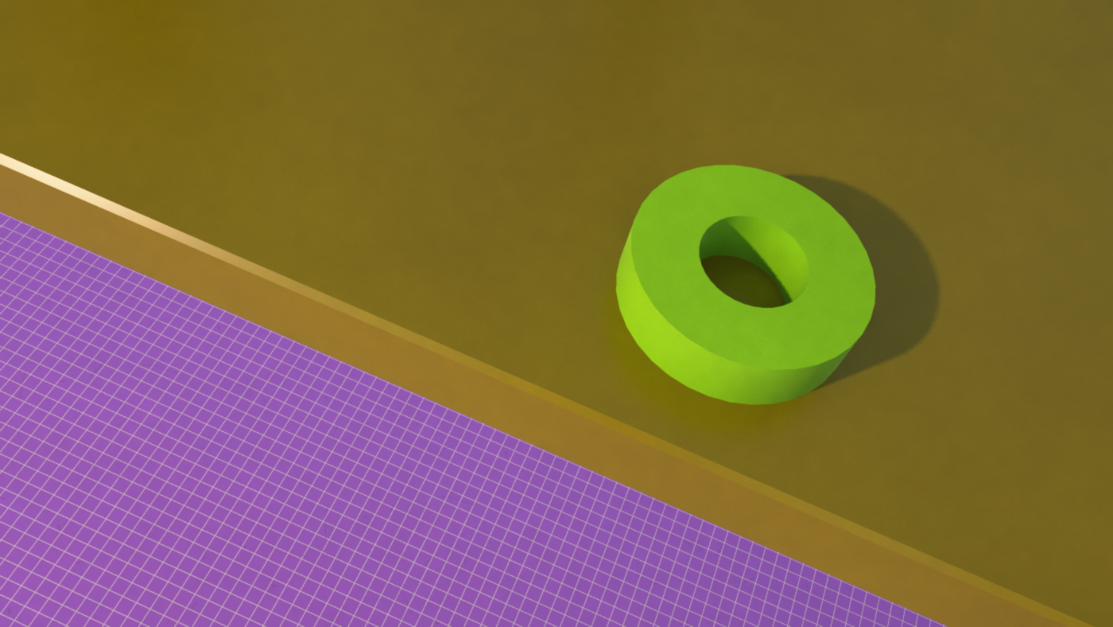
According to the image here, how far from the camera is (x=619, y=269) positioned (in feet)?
0.971

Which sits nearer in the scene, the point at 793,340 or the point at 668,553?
the point at 793,340

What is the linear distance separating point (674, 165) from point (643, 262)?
0.061m

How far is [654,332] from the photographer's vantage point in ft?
0.912

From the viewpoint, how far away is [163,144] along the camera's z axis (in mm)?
299

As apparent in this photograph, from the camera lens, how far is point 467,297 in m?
0.287

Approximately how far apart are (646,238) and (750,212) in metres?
0.034

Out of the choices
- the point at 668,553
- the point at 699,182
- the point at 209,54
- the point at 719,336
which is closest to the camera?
the point at 719,336

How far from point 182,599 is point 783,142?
3.064 feet

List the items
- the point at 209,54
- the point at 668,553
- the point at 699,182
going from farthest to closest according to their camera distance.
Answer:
the point at 668,553
the point at 209,54
the point at 699,182

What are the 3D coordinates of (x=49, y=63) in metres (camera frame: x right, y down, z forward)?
(-0.152, -0.075, 0.309)

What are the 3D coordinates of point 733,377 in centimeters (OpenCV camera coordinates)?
(4.7, 1.7, 27.3)

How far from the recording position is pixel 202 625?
3.479 ft

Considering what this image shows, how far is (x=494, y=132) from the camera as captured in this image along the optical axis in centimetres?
32.4

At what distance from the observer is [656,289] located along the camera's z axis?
0.904 feet

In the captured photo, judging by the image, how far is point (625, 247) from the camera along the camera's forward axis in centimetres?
29.4

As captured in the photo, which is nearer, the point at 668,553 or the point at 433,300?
the point at 433,300

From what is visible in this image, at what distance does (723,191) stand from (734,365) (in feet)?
0.192

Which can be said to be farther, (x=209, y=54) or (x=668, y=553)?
(x=668, y=553)

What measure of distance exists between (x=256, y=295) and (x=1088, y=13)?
1.133 ft

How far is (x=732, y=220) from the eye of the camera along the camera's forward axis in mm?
297

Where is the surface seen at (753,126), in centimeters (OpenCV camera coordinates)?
(6.6, -6.3, 34.5)

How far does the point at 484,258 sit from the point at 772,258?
3.36 inches
